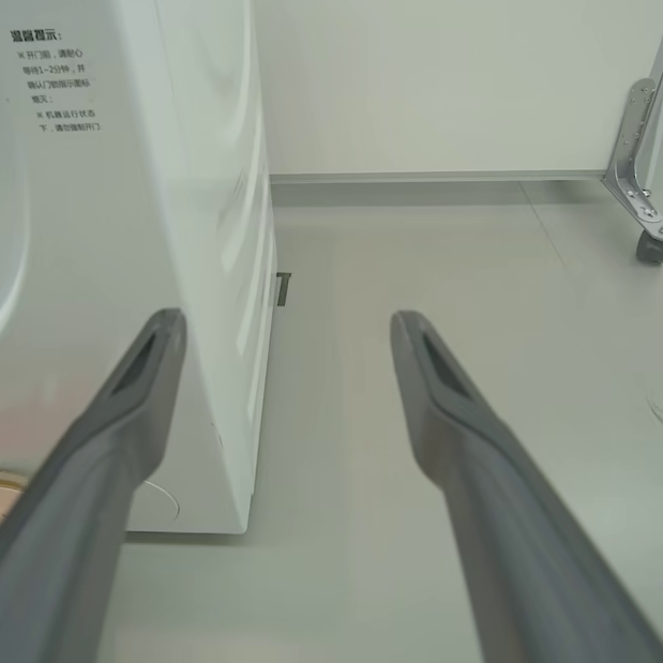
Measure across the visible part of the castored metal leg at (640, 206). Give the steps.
Actual size ≈ 24.4 cm
Edges: (626, 105), (648, 262)
Size in pixels = √((648 - 626)² + (262 - 105)²) = 159 px
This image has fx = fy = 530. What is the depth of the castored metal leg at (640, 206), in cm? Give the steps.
Distance from the camera = focal length × actual size / size in pixels = 530 × 24.4 / 159 = 81.3 cm
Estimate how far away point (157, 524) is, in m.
0.47
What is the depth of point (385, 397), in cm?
61.1
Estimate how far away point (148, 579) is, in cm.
47.1
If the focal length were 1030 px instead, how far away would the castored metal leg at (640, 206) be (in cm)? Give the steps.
Distance from the camera = focal length × actual size / size in pixels = 1030 × 24.4 / 159 = 158.1 cm
